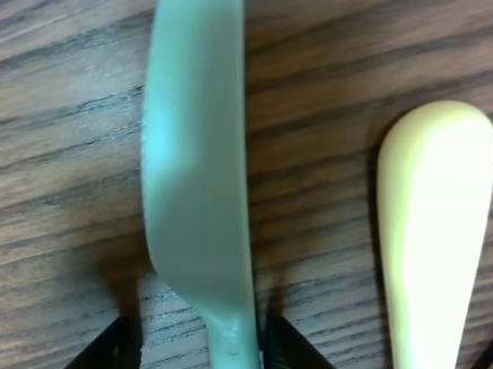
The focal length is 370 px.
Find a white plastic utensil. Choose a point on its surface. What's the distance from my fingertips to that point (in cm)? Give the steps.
Where the fingertips would meet: pixel (194, 337), depth ≈ 9.5 cm
White plastic utensil: pixel (436, 170), depth ≈ 7.3 cm
Forward = object depth − fingertip depth = 7.3 − 9.5 = -2.2 cm
Right of the fingertips ≈ 4.8 cm
Down from the fingertips ≈ -4.1 cm
Total distance = √(forward² + right² + down²) = √((-2.2)² + 4.8² + (-4.1)²) = 6.7 cm
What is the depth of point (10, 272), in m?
0.09
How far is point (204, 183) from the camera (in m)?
0.07
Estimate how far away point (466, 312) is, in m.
0.09
